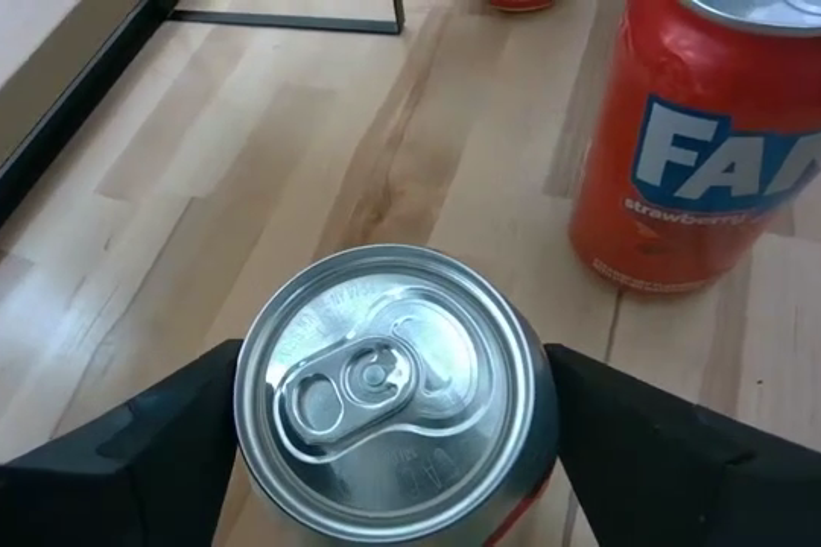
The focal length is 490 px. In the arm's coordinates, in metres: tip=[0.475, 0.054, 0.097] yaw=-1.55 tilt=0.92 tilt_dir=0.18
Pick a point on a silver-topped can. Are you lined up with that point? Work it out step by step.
Silver-topped can: at (383, 398)
Where the gripper would land, going straight down: (394, 363)
Offset right in the image ≈ 0.000 m
Offset up in the image ≈ -0.014 m
Image right, in the arm's axes = (cos(yaw), sin(yaw)) = (cos(-1.55), sin(-1.55)) = (0.021, -1.000)
Image up, in the arm's axes = (-sin(yaw), cos(yaw)) = (1.000, 0.021)
Move = offset right · image right + offset up · image up = 0.000 · (0.021, -1.000) + (-0.014) · (1.000, 0.021) = (-0.014, 0.000) m
Target = tip + move = (0.475, 0.054) + (-0.014, 0.000) = (0.461, 0.054) m
Length of the move = √((-0.014)² + 0.000²) = 0.014 m
Lined up (within 0.02 m)? 0.014 < 0.02, so yes
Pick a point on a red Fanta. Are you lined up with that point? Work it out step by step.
Red Fanta: at (703, 145)
Where the gripper would land, going straight down: (394, 363)
Offset right in the image ≈ 0.082 m
Offset up in the image ≈ 0.055 m
Image right, in the arm's axes = (cos(yaw), sin(yaw)) = (cos(-1.55), sin(-1.55)) = (0.021, -1.000)
Image up, in the arm's axes = (-sin(yaw), cos(yaw)) = (1.000, 0.021)
Move = offset right · image right + offset up · image up = 0.082 · (0.021, -1.000) + 0.055 · (1.000, 0.021) = (0.057, -0.081) m
Target = tip + move = (0.475, 0.054) + (0.057, -0.081) = (0.532, -0.027) m
Length of the move = √(0.057² + (-0.081)²) = 0.099 m
Lined up (within 0.02 m)? 0.099 ≥ 0.02, so no
